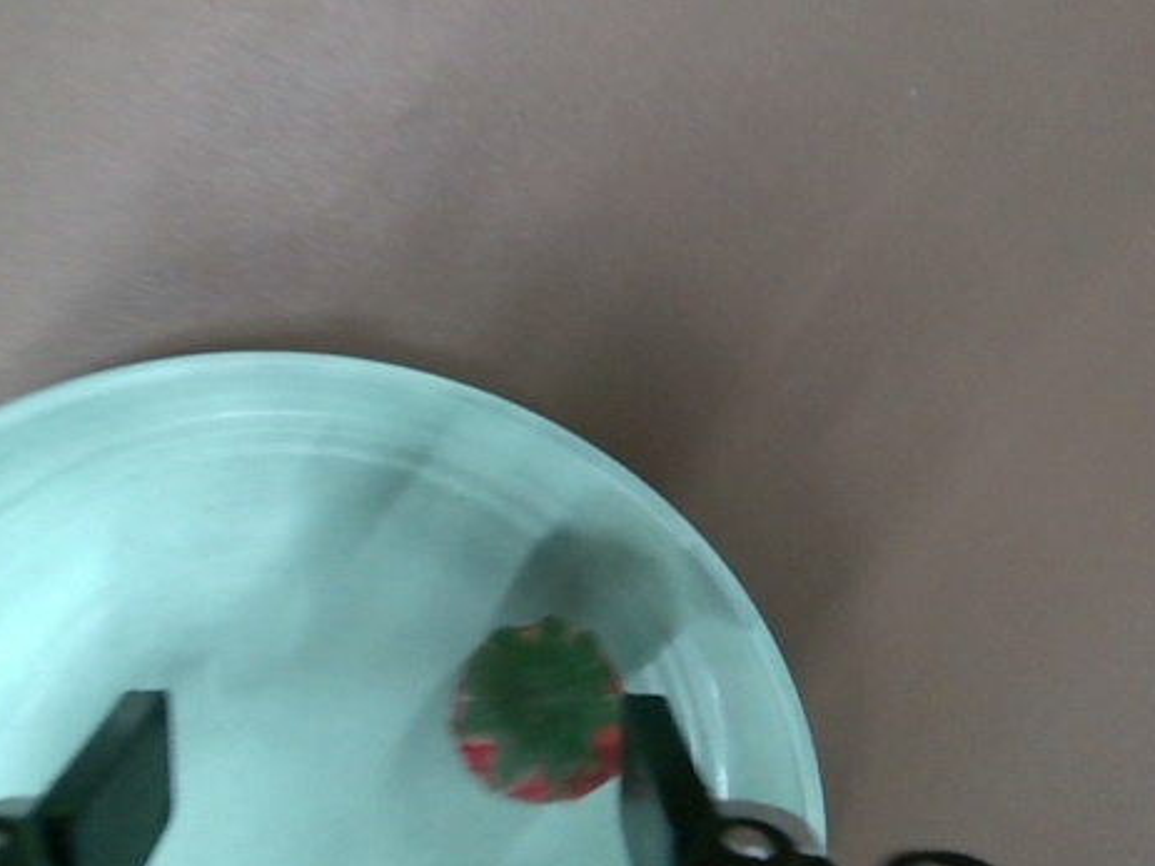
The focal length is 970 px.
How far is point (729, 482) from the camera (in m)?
0.191
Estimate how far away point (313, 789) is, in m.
0.183
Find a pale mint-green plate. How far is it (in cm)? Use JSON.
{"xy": [280, 540], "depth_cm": 17.9}
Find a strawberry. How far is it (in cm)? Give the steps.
Position in the image: (535, 722)
Endpoints: (536, 622), (536, 802)
Apparent size = 802 − 622 = 180 px
True size ≈ 3.2 cm
Distance = focal length × true size / apparent size = 970 × 3.2 / 180 = 17.2 cm
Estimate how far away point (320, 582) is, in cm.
18.1
